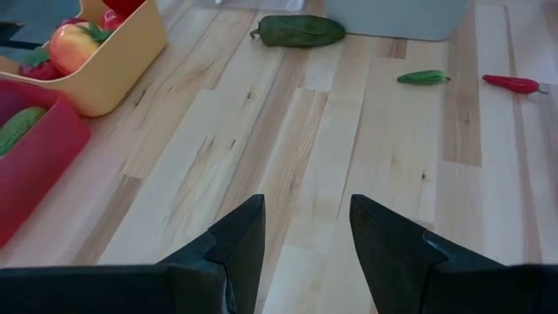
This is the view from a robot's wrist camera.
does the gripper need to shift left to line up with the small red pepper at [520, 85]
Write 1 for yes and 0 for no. 0
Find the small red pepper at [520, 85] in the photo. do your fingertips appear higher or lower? Lower.
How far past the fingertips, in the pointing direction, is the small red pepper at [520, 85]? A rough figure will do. 10in.
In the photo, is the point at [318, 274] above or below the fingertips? Below.
